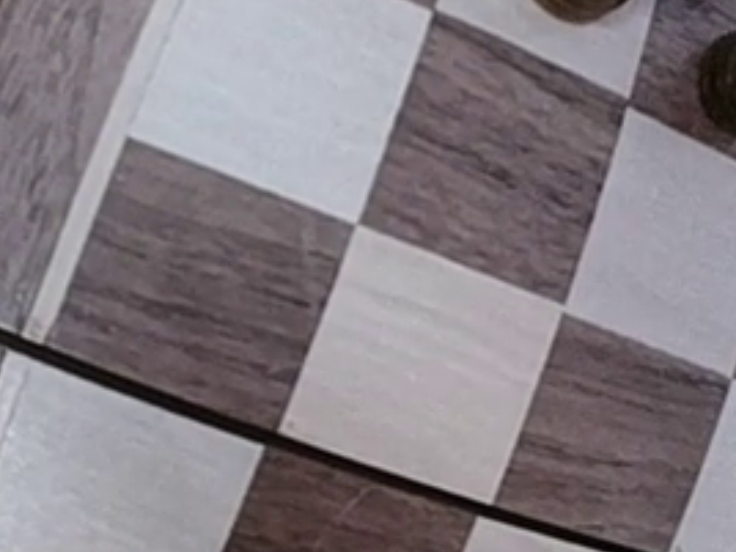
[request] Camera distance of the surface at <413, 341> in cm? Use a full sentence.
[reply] Measured from the camera, the surface at <413, 341> is 11.9 centimetres away.
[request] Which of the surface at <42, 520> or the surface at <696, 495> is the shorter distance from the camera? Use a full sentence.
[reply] Weighing the surface at <42, 520> against the surface at <696, 495> for camera distance, the nearer is the surface at <42, 520>.
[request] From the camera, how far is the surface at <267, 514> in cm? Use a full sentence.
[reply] The z-distance from the camera to the surface at <267, 514> is 11.6 centimetres.
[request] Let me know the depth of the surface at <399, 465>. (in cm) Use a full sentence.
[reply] Relative to the camera, the surface at <399, 465> sits at a depth of 12.0 centimetres.
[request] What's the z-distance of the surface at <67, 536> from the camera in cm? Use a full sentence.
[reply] The surface at <67, 536> sits 11.0 centimetres from the camera.
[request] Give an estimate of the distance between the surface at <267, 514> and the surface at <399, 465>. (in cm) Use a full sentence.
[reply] Measured point to point, the surface at <267, 514> and the surface at <399, 465> are 1.8 centimetres apart.
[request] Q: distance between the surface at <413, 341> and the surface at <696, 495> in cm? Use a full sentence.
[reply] The surface at <413, 341> and the surface at <696, 495> sit about 5.1 centimetres from each other.
